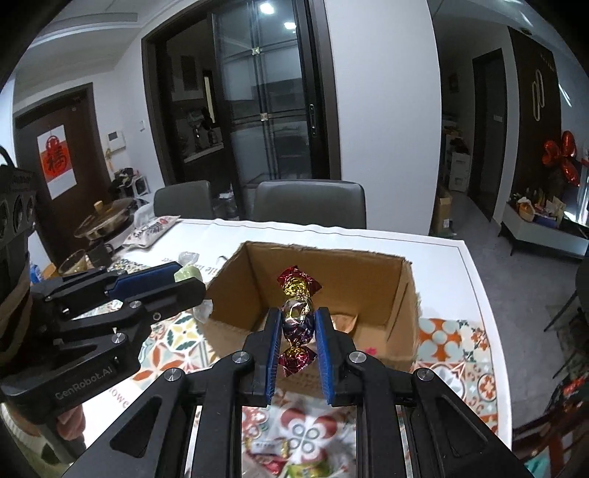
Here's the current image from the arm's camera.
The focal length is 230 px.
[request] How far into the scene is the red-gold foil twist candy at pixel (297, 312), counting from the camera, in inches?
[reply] 4.4 in.
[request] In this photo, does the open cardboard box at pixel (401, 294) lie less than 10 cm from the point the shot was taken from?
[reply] No.
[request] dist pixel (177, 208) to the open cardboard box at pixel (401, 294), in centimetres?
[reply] 98.0 cm.
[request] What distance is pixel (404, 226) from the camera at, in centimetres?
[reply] 136.8 cm.
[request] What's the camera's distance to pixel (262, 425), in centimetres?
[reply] 24.1 cm.
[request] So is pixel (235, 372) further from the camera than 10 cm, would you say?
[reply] No.
